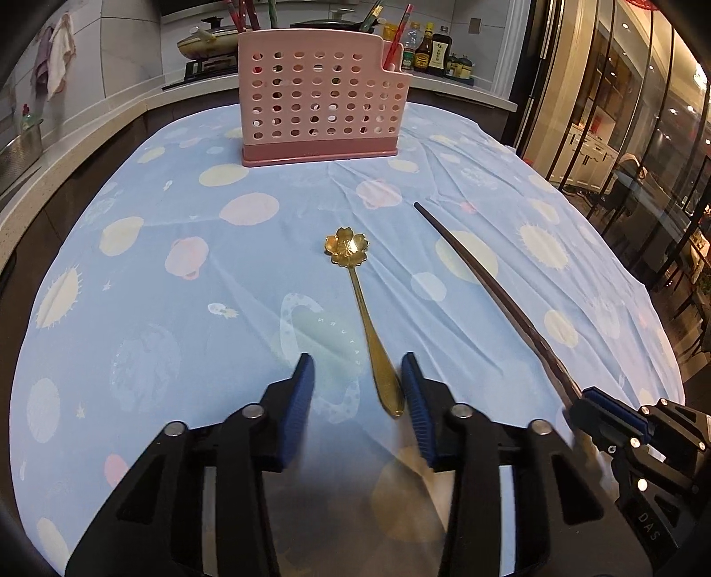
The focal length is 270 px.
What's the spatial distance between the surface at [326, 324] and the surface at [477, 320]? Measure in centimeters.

9.0 cm

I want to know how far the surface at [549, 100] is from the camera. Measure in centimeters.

121.4 cm

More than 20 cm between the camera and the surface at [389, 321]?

Nope

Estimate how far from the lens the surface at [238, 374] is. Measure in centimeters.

11.8 cm

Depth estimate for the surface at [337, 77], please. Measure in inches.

8.1 in

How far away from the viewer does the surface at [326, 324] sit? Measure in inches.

5.6 in

